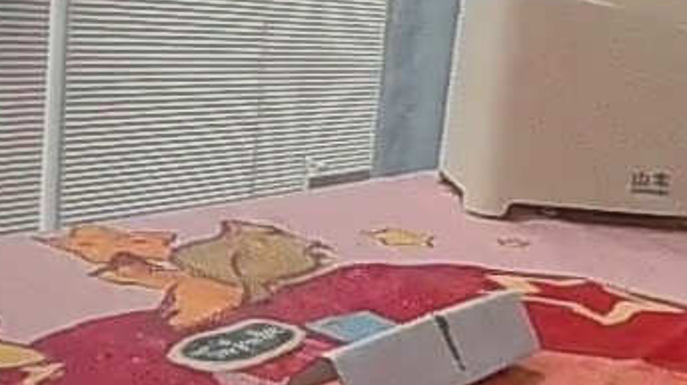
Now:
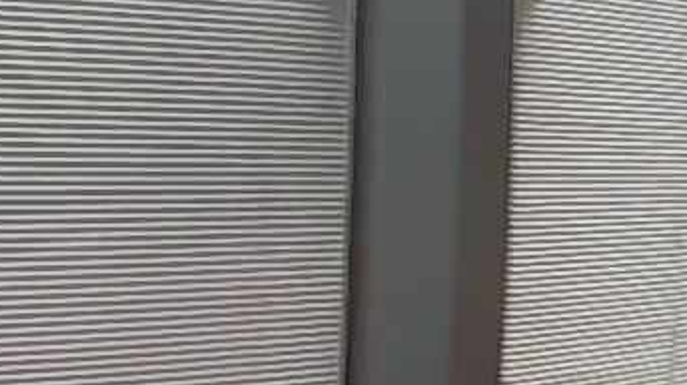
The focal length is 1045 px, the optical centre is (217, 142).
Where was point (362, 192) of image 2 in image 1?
out of view
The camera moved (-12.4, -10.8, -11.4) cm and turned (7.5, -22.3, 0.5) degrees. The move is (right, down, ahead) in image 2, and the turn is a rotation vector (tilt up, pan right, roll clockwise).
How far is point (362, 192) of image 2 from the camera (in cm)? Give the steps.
In image 1: out of view, so can't triangulate
Depth: about 102.4 cm
